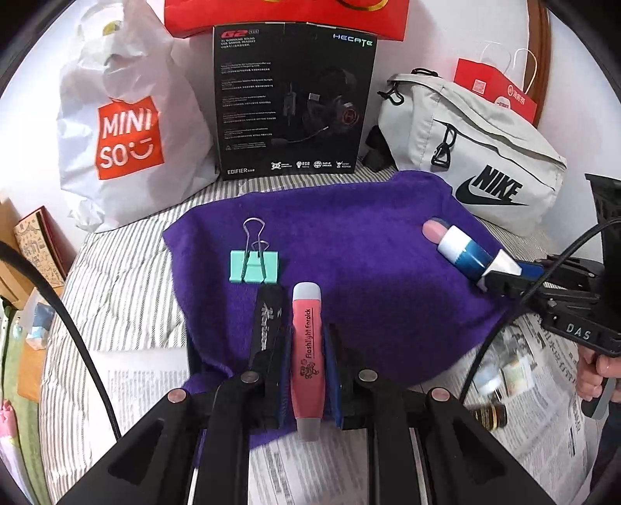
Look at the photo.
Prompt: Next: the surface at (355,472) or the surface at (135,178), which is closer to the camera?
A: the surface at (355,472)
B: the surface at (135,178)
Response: A

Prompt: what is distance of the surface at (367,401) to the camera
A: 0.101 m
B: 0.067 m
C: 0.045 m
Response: B

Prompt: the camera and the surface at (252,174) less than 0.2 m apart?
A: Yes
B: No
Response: B

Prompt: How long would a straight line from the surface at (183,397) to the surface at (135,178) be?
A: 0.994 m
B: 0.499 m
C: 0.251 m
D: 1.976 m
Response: C

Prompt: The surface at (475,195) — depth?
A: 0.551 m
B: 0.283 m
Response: B

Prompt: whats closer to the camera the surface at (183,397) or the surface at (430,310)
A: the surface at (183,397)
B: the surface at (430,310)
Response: A

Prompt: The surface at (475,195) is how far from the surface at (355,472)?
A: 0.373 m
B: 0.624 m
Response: A

